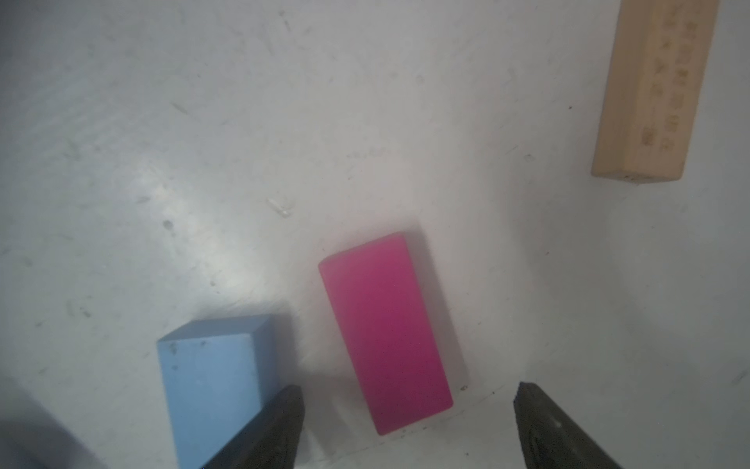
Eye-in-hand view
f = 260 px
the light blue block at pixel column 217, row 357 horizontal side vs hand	Left
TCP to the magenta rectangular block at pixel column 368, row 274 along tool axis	0.4 inches
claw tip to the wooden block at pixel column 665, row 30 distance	5.7 inches
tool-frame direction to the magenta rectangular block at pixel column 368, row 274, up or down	Up
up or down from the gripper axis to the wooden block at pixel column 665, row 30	Up
